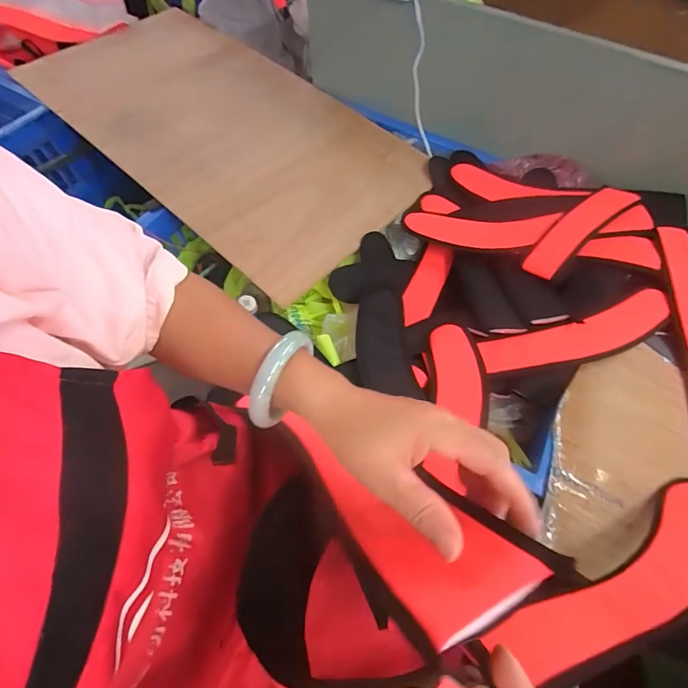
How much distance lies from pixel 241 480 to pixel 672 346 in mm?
676

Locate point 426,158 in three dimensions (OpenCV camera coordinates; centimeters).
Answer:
(17.5, -39.3, 82.3)

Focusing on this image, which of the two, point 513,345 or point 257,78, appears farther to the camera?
point 257,78

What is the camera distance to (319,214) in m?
0.753

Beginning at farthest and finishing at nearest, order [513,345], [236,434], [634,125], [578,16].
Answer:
[578,16] → [634,125] → [513,345] → [236,434]

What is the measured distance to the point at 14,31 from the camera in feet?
3.261

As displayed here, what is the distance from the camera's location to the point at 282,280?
0.709 metres

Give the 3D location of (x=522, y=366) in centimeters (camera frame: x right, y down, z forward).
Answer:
(27.5, 3.3, 60.8)

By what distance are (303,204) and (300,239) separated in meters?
0.080

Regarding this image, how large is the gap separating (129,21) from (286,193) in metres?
0.771

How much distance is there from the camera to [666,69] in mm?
594

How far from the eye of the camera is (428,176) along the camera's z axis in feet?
2.634

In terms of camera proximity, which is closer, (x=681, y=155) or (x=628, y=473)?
(x=628, y=473)

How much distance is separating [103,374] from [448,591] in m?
0.225

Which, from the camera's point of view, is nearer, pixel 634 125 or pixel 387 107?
pixel 634 125

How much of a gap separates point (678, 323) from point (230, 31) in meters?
1.232

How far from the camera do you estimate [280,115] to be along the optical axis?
89.6cm

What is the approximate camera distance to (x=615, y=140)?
2.411 ft

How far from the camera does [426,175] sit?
0.803 metres

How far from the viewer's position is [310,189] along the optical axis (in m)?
0.776

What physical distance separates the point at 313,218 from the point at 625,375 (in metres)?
0.582

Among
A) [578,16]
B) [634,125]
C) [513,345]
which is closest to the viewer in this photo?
[513,345]

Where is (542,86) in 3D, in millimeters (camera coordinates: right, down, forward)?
(382, -495, 727)
